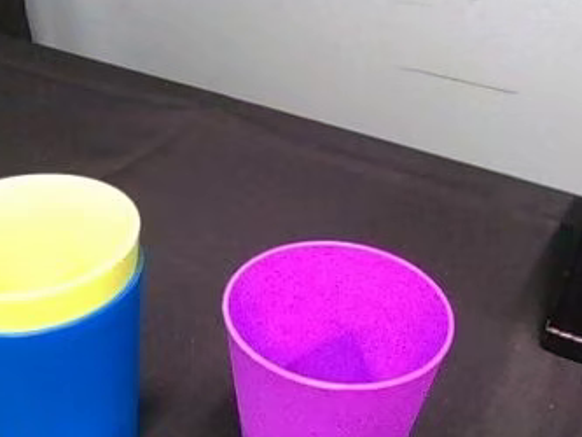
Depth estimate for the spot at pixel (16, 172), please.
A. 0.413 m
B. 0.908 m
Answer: A
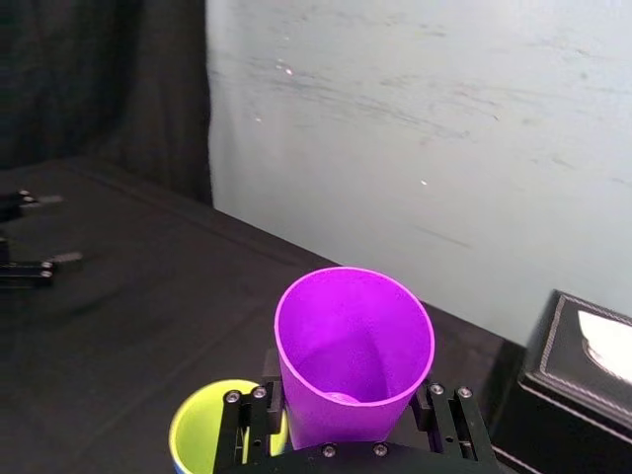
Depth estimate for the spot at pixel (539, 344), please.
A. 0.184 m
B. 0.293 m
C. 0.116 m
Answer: B
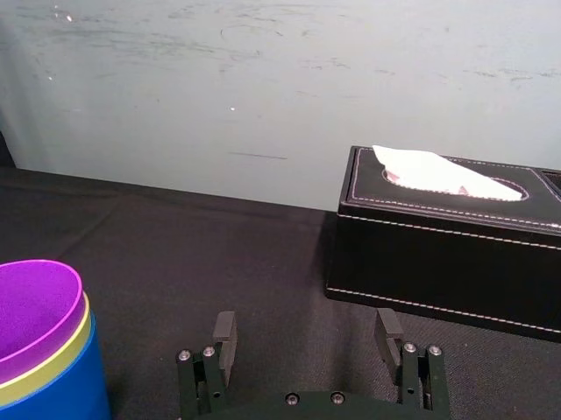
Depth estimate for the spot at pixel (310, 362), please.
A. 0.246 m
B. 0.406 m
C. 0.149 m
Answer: A
